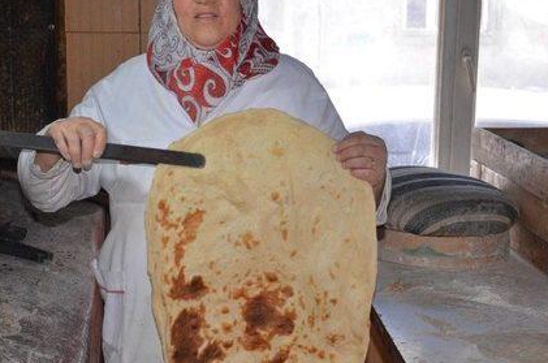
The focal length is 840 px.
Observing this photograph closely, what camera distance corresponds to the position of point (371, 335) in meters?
2.70

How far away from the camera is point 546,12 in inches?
146

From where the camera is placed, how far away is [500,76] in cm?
376

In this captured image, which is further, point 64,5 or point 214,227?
point 64,5

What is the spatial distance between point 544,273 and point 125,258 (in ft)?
4.50

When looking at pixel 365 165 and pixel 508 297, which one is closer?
pixel 365 165

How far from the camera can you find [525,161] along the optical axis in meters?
2.65

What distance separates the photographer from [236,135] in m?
1.62

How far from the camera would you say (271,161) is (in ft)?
5.54

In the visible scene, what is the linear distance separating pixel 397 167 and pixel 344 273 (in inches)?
53.3

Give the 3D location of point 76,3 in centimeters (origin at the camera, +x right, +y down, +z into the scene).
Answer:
(-78, -71, 329)

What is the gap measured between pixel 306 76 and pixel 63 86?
6.07 ft

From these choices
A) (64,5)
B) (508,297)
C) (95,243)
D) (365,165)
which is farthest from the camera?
(64,5)

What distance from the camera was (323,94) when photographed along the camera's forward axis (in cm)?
174

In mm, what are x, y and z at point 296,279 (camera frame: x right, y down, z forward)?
(44, 195, 1678)

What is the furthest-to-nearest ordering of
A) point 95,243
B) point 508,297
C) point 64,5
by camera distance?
point 64,5, point 95,243, point 508,297

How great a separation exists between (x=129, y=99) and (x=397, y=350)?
0.82 meters

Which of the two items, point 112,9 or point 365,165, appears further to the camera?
point 112,9

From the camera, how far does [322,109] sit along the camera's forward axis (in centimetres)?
172

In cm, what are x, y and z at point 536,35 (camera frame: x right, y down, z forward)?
(114, -63, 372)

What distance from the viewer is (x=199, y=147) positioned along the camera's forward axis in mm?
1592

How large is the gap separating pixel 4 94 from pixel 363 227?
6.45 ft

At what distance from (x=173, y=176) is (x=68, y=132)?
0.97 ft
